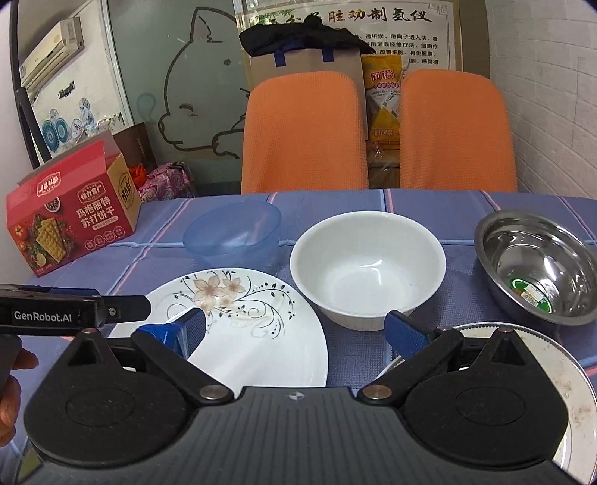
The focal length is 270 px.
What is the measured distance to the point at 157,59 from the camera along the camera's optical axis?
3.620 feet

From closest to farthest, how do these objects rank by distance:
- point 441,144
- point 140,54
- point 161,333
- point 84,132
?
point 161,333
point 441,144
point 140,54
point 84,132

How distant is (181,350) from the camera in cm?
10.0

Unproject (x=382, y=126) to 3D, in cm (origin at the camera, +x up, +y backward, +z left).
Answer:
(45.2, -97.8, -32.8)

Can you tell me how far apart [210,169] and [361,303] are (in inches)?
56.66

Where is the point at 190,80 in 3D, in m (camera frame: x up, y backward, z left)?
(0.829, -1.171, 0.548)

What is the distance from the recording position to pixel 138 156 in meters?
1.324

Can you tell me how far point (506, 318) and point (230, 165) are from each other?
1451 millimetres

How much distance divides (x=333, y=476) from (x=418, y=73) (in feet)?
2.779

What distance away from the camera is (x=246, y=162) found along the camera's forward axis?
799 mm

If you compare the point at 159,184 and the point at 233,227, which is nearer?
the point at 233,227

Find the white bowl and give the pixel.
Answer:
(368, 267)

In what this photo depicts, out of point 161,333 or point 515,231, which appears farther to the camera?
point 515,231

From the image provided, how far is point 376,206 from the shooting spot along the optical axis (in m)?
0.331

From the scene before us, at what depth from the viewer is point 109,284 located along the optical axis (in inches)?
11.34

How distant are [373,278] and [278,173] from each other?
0.609 metres

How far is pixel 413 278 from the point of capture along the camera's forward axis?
21.2 cm

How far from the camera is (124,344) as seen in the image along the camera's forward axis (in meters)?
0.076
